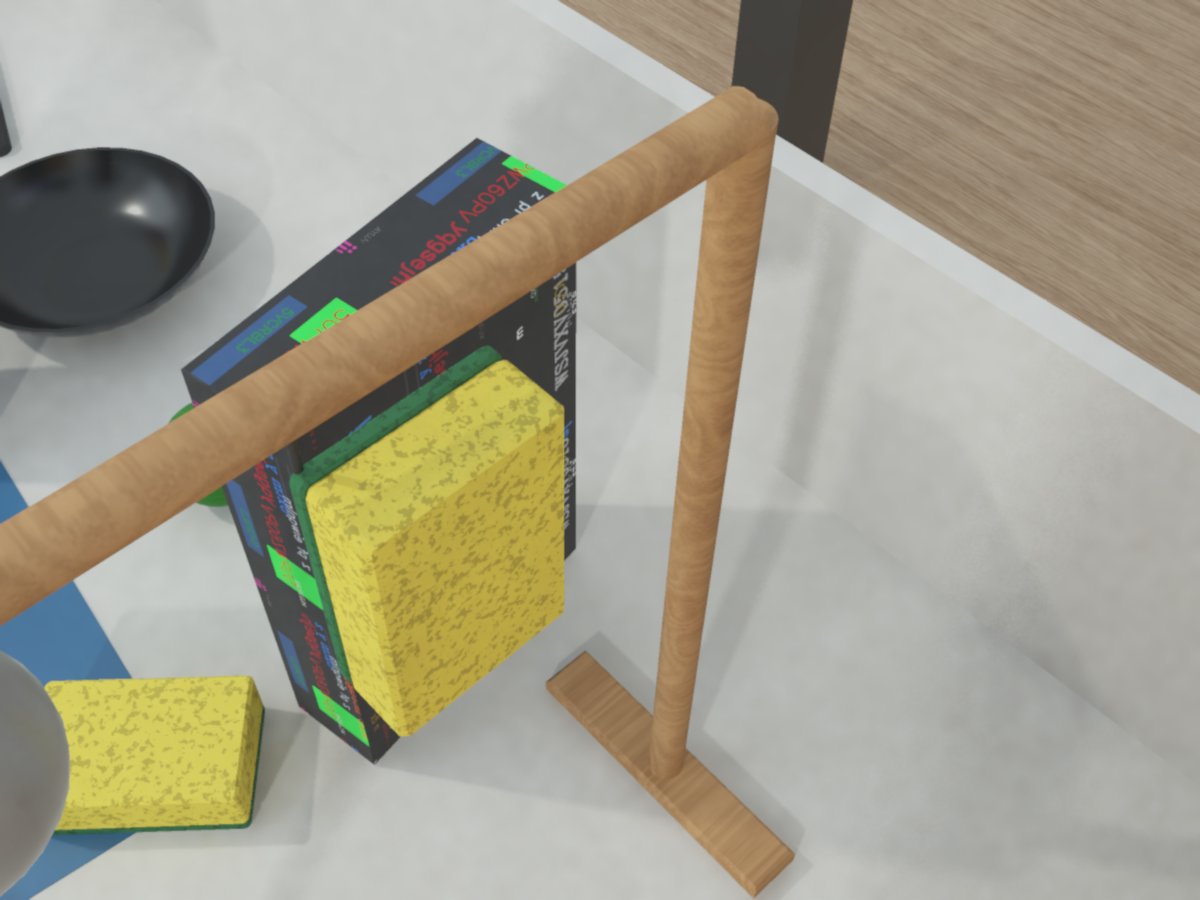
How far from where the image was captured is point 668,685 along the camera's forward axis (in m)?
0.634

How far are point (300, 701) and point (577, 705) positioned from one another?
0.152 meters

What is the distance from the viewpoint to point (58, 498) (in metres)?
0.287

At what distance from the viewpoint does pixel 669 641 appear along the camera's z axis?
0.603 m

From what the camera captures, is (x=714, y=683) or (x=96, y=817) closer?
(x=96, y=817)

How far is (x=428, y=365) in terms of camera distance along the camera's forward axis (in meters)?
0.563

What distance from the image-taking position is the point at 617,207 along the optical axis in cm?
35.1

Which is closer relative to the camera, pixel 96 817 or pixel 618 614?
pixel 96 817

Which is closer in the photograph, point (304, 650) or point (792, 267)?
point (304, 650)

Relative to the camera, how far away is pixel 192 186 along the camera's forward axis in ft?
3.136

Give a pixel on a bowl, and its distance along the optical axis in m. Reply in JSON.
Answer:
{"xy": [97, 239], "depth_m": 0.968}

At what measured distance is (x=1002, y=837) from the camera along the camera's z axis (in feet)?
2.328

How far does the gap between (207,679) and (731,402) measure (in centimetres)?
37.9

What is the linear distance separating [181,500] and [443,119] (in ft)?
2.160

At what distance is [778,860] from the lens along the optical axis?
68.8 centimetres

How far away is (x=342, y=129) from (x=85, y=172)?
189mm

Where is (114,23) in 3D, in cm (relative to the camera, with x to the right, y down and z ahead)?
(-40.7, -35.7, 113.3)

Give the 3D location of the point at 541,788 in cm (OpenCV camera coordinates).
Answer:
(-3.1, 18.1, 72.3)
